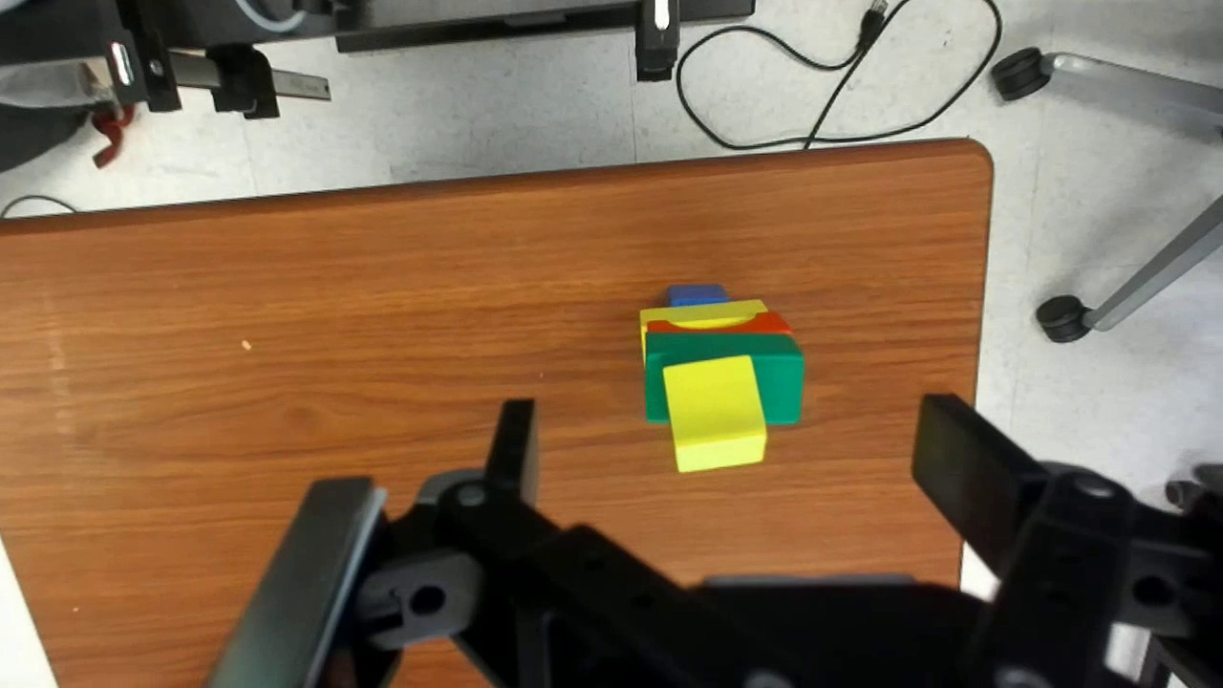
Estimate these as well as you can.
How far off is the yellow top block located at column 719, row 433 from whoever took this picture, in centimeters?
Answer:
20.6
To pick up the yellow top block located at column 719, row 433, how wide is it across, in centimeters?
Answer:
2.7
